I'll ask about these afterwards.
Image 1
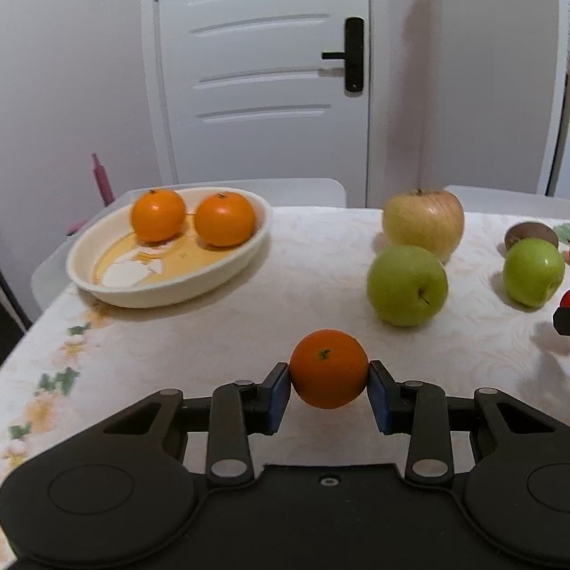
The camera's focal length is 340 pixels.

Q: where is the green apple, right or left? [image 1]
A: right
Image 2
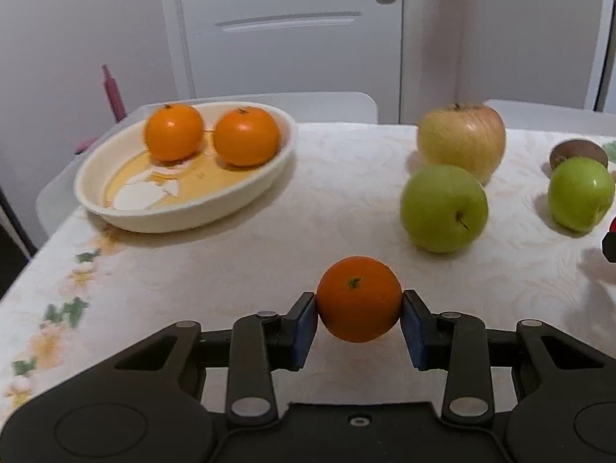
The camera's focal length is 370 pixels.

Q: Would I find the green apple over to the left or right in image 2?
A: right
